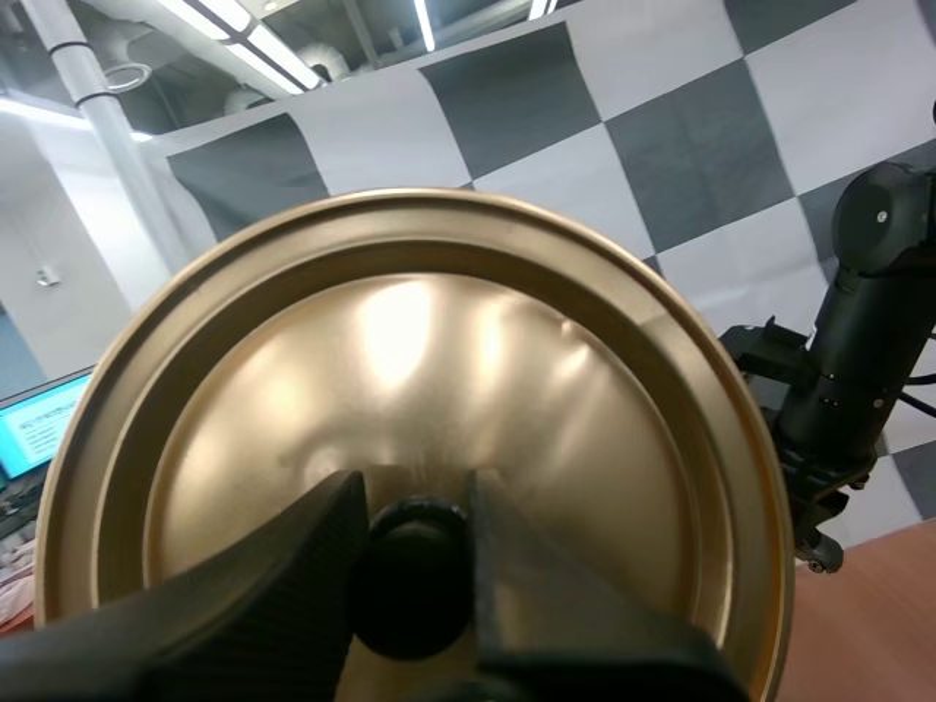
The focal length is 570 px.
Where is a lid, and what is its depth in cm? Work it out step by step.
Position in the image: (411, 337)
Edge pixels: (90, 386), (773, 462)
Span in pixels = √((773 - 90)² + (462 - 386)²) = 687 px
Real span ≈ 16.4 cm
Distance = focal length × real span / span in pixels = 570 × 16.4 / 687 = 13.6 cm
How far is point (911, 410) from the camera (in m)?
0.62
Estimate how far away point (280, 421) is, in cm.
14.5
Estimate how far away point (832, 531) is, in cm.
64.3
